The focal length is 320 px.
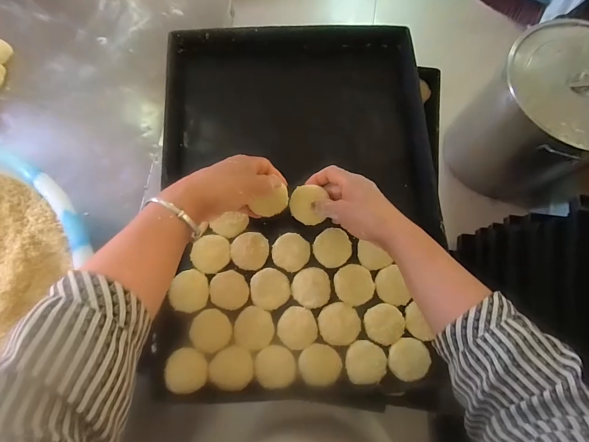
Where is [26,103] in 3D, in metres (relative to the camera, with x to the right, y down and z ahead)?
(-0.456, -0.200, 0.541)

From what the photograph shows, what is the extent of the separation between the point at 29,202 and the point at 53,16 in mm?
397

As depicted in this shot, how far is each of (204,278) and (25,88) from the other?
46.3 centimetres

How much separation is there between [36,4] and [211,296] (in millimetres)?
627

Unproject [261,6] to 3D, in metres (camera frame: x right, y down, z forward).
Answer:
(-0.187, -1.213, 1.797)

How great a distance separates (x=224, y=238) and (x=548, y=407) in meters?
0.408

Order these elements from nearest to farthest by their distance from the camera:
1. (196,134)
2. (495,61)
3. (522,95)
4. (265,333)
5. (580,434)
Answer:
(580,434) → (265,333) → (196,134) → (522,95) → (495,61)

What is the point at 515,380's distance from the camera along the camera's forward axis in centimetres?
29.2

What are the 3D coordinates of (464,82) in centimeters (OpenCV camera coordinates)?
(81.3, -66.3, 151.9)

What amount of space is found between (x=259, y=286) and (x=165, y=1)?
1.814 feet

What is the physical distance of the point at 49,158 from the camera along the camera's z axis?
1.657 ft

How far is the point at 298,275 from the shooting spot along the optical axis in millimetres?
469

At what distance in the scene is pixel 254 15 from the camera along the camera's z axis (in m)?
1.792

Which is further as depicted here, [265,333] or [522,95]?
[522,95]

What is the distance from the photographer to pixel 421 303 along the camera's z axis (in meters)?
0.361

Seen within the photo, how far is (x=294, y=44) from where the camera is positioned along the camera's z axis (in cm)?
54.5

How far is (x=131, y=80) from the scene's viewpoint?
0.557 meters

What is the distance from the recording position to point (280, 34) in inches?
21.47

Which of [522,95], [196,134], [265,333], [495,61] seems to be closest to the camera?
[265,333]

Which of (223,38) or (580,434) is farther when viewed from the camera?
(223,38)

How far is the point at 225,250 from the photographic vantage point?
1.565 ft

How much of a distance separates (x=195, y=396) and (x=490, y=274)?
38.92 inches

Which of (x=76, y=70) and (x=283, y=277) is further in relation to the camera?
(x=76, y=70)
